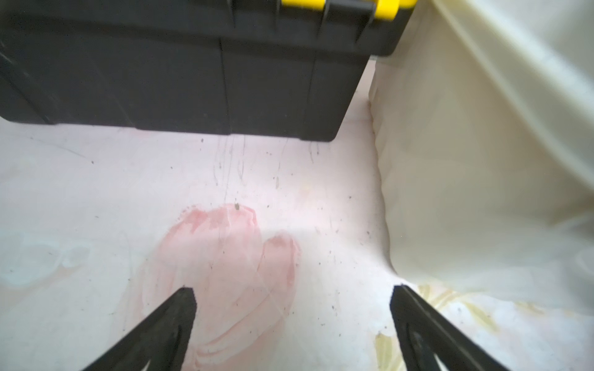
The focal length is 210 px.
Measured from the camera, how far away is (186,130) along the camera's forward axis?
22.1 centimetres

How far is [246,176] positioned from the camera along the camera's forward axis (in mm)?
203

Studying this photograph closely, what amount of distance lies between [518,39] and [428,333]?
0.343ft

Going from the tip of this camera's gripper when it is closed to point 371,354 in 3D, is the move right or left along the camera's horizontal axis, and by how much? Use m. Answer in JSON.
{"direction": "right", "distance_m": 0.052}

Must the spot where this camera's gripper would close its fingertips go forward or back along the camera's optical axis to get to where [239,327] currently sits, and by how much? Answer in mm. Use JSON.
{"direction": "forward", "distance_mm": 43}

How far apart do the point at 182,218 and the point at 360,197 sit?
162mm

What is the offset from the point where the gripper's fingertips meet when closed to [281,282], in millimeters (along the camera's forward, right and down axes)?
(61, -9, 21)

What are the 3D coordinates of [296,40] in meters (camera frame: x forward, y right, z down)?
(0.138, 0.002, -0.087)

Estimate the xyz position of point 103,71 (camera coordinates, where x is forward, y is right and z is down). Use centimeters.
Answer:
(16.0, -14.6, -7.8)

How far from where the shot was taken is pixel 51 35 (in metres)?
0.135

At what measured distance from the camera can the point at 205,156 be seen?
8.30 inches

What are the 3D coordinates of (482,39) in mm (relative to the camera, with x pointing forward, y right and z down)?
(88, 80, -56)

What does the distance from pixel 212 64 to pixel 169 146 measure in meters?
0.099

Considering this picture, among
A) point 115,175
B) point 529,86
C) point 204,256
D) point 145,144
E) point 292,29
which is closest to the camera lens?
point 529,86

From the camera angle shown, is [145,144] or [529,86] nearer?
[529,86]

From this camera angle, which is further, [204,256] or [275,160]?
[275,160]

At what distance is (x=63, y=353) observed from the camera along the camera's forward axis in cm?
12.1

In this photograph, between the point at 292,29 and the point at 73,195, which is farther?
the point at 73,195

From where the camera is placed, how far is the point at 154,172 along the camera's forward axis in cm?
19.5

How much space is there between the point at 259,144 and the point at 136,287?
15.3cm

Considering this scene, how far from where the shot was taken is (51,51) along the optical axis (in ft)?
0.476

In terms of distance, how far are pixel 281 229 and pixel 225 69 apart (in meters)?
0.128

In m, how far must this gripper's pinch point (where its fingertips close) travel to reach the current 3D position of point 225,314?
0.073

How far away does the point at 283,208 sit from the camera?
18.9 centimetres

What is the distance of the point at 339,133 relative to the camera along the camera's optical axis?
0.252 meters

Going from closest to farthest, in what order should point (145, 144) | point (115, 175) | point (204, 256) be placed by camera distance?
point (204, 256), point (115, 175), point (145, 144)
